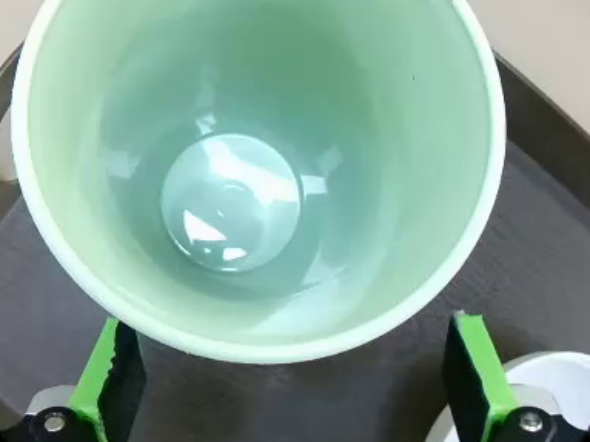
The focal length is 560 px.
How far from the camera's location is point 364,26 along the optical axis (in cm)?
12.4

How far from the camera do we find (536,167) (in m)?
0.275

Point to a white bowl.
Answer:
(563, 390)

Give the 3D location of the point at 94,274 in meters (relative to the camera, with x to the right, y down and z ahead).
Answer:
(-0.033, 0.009, 0.088)

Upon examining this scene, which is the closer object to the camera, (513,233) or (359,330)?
(359,330)

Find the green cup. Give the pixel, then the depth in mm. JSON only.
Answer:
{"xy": [258, 103], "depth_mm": 178}

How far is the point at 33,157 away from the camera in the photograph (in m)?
0.088

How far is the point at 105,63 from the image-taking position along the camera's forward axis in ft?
0.384

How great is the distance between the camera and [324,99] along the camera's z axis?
0.159 m

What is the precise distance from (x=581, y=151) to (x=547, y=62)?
0.199 ft

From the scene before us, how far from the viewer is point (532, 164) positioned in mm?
274

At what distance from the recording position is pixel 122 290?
0.094 m

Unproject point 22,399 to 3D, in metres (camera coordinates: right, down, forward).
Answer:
(-0.125, 0.084, 0.229)

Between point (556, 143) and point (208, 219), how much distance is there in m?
0.178

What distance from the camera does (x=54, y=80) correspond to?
0.318ft

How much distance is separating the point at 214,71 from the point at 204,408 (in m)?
0.154

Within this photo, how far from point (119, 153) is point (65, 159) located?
41 millimetres

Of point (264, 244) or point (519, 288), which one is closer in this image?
point (264, 244)

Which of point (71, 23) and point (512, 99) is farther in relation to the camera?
point (512, 99)
